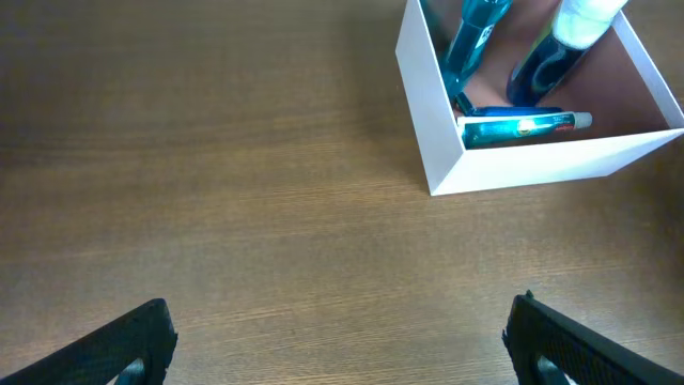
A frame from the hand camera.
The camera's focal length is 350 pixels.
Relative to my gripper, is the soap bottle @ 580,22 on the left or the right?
Right.
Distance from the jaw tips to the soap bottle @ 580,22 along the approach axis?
Approx. 0.265 meters.
